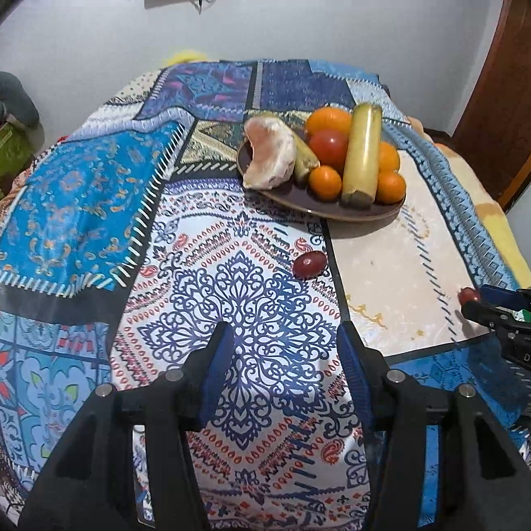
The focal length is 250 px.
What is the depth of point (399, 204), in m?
0.233
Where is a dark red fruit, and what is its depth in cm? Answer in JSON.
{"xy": [309, 264], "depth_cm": 19.1}
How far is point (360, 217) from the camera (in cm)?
21.4
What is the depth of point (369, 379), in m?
0.073
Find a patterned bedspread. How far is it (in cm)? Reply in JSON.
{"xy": [132, 240], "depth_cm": 19.5}
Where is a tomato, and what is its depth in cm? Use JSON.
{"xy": [327, 144], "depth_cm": 23.6}
